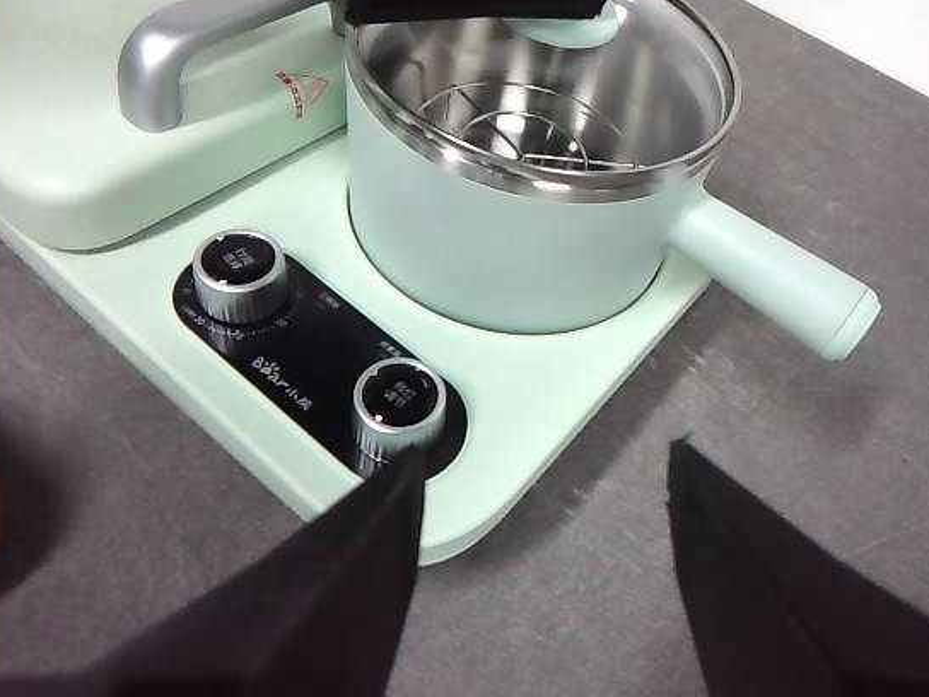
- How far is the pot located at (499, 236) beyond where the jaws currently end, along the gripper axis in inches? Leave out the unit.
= 6.4
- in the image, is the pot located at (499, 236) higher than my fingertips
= yes
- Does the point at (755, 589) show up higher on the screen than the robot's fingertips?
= no
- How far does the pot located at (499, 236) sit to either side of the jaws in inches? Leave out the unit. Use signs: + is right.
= -0.7
